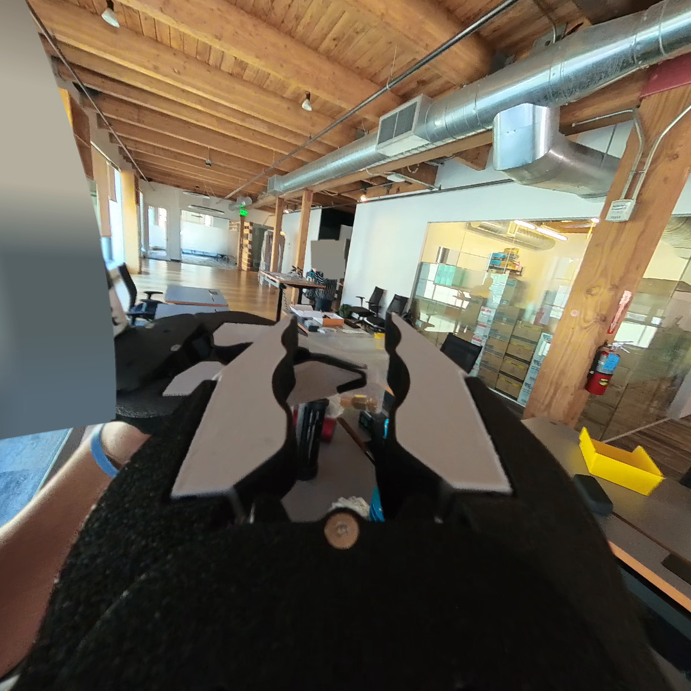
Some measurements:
lens-to-point (213, 449) distance - 0.07 m
farthest of point (612, 62) and point (481, 28) - point (481, 28)
depth of point (94, 115) - 4.74 m
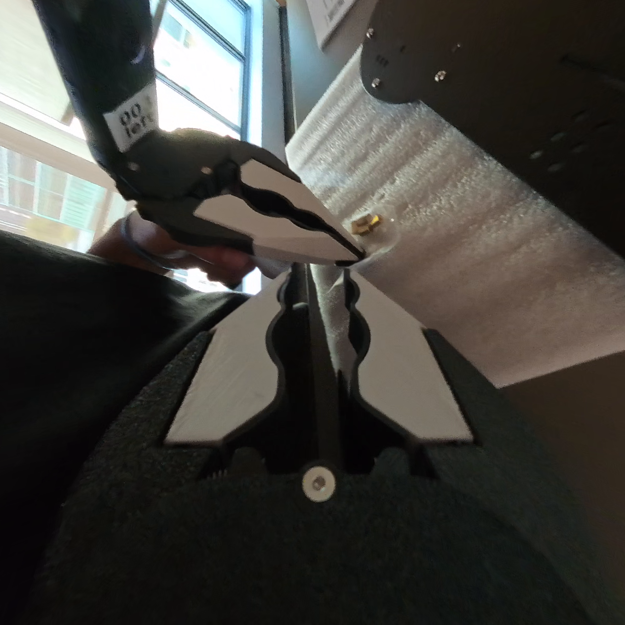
lens-to-point (507, 268) distance - 0.12 m
farthest of point (278, 31) and point (278, 330) - point (278, 31)
depth of point (246, 22) - 3.38 m
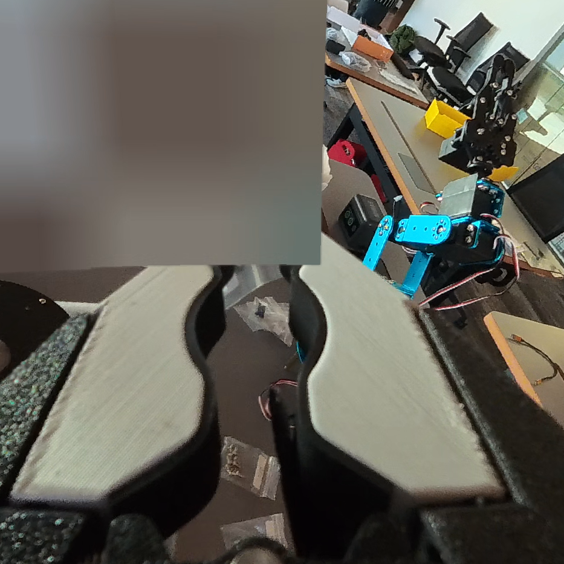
lens-to-point (385, 181) distance - 2.12 m
farthest of point (58, 508) and point (471, 372) - point (471, 372)
depth of point (300, 327) - 0.11 m
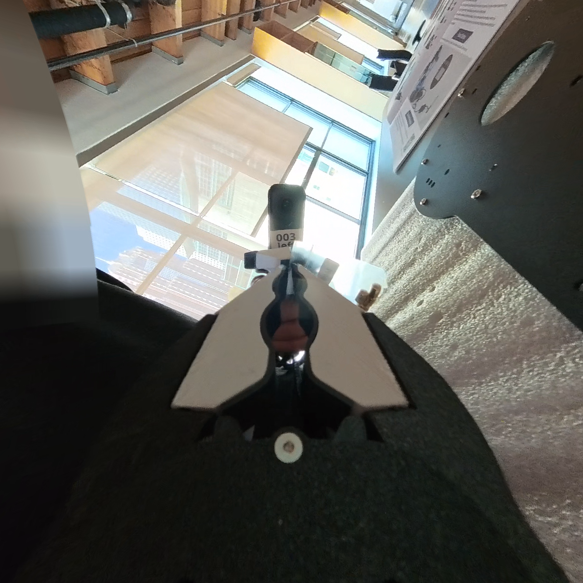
lens-to-point (226, 97) distance - 3.04 m
farthest of point (359, 395) and point (144, 23) - point (144, 23)
depth of point (431, 149) - 0.22 m
